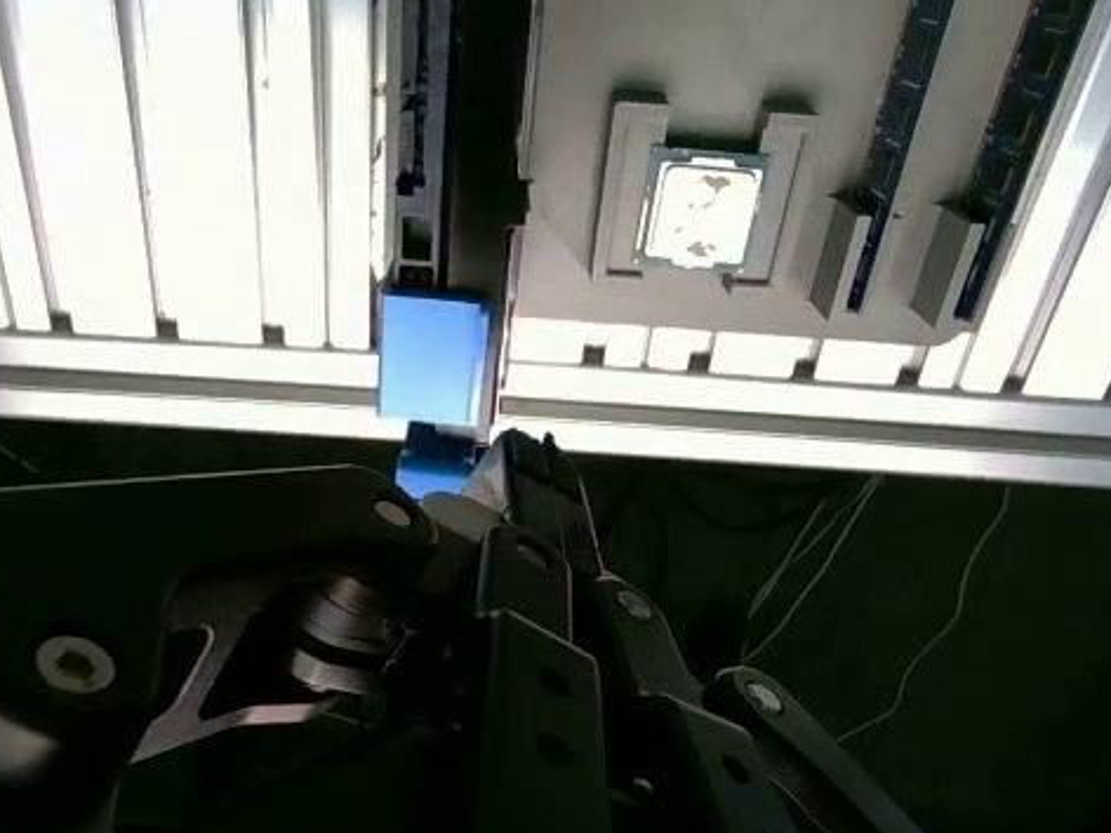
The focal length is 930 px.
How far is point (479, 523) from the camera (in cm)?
13.9
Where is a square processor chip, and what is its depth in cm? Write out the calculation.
Location: (700, 210)
Opposite edges: (692, 269), (709, 151)
Apparent span = √((709 - 692)² + (269 - 151)²) = 119 px
Physical span ≈ 3.6 cm
Depth = focal length × physical span / apparent span = 930 × 3.6 / 119 = 28.1 cm
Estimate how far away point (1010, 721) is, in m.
1.593
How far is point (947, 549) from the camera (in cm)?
139.4
